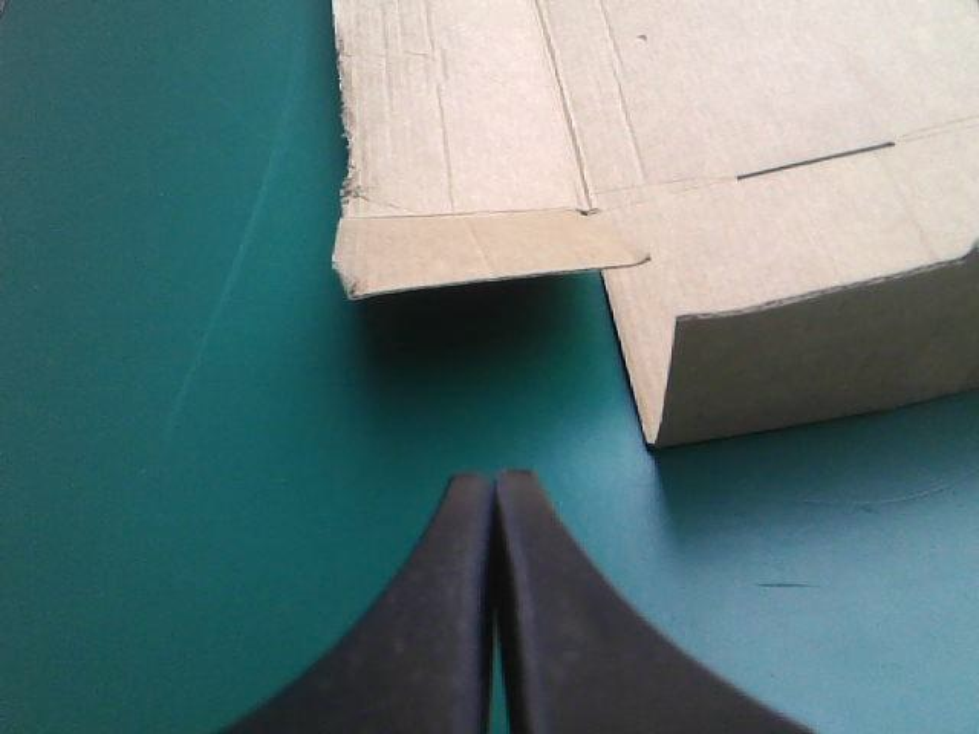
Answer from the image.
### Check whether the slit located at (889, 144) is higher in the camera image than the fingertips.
yes

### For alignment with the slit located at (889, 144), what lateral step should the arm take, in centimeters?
15.4 cm to the right

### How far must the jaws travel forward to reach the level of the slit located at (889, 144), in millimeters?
195 mm

